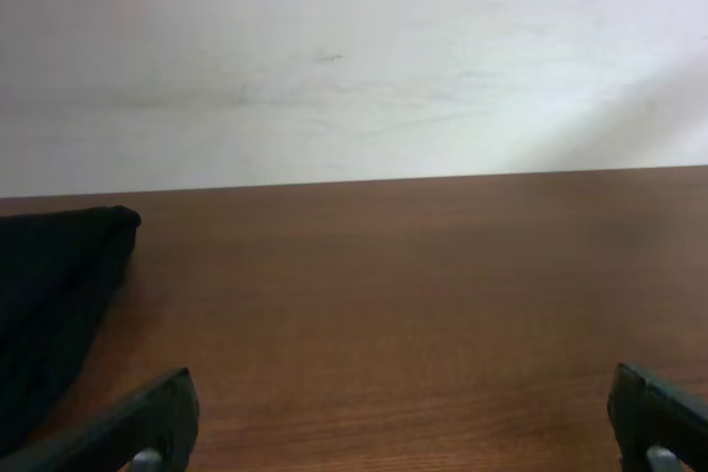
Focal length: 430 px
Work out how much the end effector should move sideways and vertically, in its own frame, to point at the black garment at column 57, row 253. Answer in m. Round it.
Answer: left: 0.27, down: 0.08
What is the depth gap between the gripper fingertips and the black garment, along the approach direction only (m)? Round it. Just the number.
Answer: 0.22
